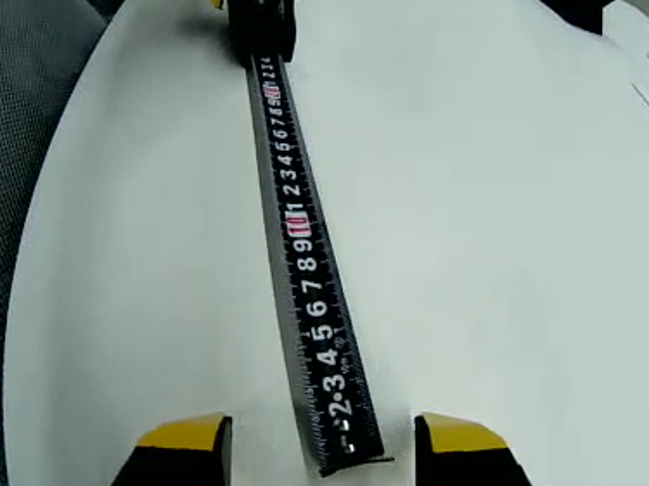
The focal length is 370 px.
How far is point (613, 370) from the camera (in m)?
0.136
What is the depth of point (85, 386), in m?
0.134
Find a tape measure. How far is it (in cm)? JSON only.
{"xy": [329, 391], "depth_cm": 12.6}
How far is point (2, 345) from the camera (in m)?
0.150
